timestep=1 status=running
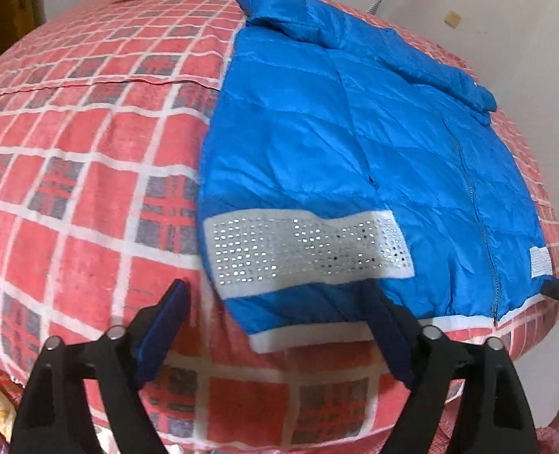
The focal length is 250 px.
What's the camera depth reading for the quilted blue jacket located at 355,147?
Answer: 15.8 centimetres
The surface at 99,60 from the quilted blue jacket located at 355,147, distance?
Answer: 29.3 centimetres
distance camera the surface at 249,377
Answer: 10.3 centimetres
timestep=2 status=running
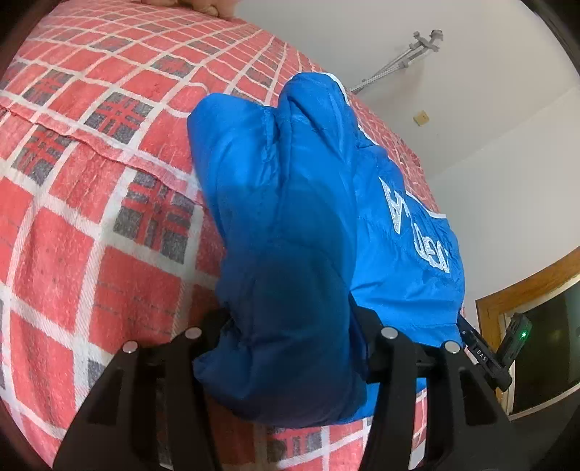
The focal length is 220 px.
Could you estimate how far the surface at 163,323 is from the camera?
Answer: 8.2 centimetres
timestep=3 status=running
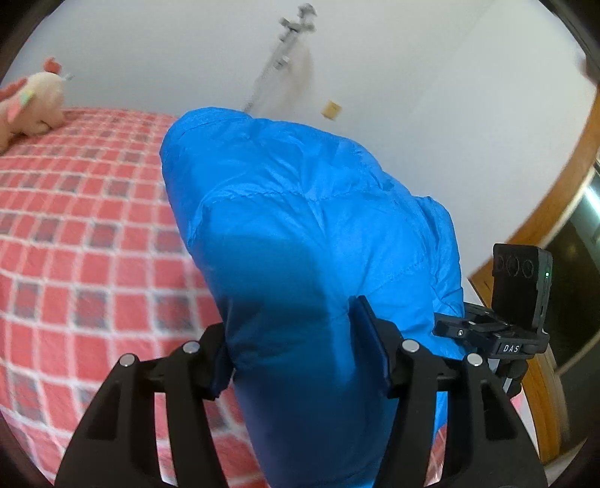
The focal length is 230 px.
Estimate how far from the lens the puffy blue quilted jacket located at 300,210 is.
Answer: 11.8 centimetres
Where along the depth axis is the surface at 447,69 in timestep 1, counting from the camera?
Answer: 31.2 centimetres
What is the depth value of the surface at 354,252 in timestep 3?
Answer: 11.7 centimetres
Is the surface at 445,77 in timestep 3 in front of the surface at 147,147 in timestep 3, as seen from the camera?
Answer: No
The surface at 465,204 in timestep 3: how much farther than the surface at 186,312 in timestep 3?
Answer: 80.2 centimetres
